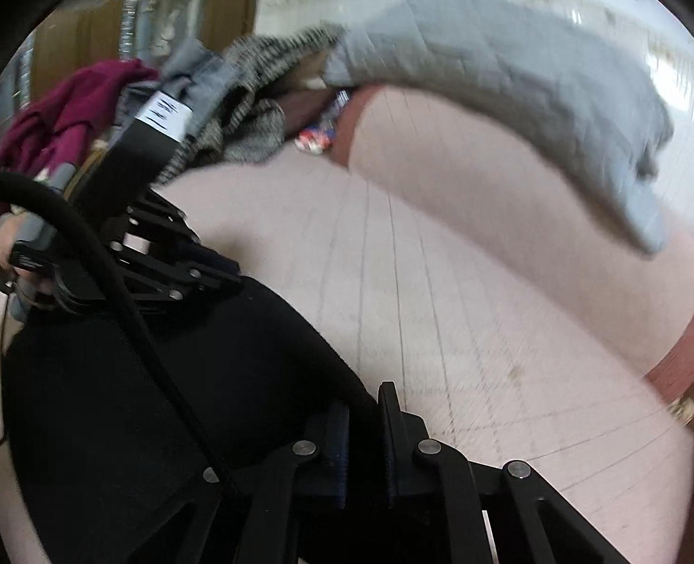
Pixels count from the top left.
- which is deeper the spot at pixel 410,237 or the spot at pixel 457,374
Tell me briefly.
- The farther one is the spot at pixel 410,237.
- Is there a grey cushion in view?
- Yes, there is.
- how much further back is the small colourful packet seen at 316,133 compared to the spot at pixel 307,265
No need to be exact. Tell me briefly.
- Something like 262 mm.
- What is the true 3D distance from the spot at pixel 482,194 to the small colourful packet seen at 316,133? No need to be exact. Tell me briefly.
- Estimated: 360 mm.
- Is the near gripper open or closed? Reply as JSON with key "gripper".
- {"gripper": "closed"}
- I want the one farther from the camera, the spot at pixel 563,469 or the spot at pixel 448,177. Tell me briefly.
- The spot at pixel 448,177 is further.
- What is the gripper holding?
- Black fabric
